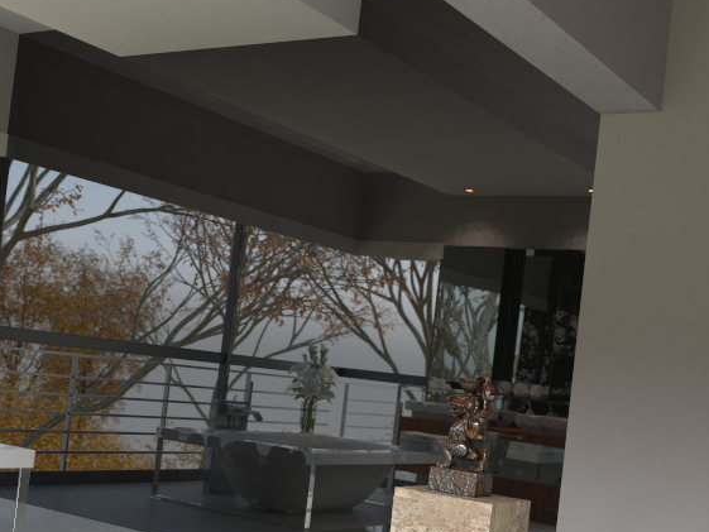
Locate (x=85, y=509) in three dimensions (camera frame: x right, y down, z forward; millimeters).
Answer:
(-1592, 1442, 6477)

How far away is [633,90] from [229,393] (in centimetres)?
265

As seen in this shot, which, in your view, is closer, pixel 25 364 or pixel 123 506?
pixel 123 506

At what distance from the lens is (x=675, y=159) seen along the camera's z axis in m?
4.96

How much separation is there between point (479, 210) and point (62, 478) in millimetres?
3057

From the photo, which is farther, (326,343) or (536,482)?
(326,343)

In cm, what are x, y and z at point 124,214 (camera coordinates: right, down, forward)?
(-137, -31, 663)

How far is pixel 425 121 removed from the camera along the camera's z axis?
5636 mm

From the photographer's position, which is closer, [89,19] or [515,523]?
[515,523]

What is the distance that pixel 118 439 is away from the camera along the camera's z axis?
6.41m

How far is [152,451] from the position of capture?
627cm

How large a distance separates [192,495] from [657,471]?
2.55 metres

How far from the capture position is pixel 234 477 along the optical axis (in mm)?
5944

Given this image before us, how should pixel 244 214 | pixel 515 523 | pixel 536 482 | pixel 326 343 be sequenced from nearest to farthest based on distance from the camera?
pixel 515 523, pixel 536 482, pixel 326 343, pixel 244 214

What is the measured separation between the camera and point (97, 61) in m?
6.92

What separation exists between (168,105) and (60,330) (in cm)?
153

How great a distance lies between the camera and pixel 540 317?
517cm

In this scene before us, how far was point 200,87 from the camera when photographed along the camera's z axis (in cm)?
645

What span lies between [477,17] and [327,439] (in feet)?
8.13

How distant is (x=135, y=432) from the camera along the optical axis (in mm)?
6352

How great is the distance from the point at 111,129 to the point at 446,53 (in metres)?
2.25

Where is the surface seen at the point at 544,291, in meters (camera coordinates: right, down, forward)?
(0.86, 0.12, 5.18)

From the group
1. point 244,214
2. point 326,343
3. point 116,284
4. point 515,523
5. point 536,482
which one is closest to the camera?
point 515,523
